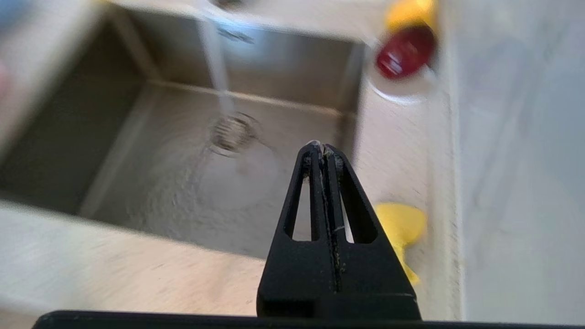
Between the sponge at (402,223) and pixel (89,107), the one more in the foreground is the sponge at (402,223).
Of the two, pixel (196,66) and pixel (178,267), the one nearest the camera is pixel (178,267).
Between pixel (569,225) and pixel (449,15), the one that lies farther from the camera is pixel (449,15).
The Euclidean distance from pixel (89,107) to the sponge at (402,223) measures 22.2 inches.
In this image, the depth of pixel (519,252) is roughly 8.7 inches.
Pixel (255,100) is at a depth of 26.6 inches.
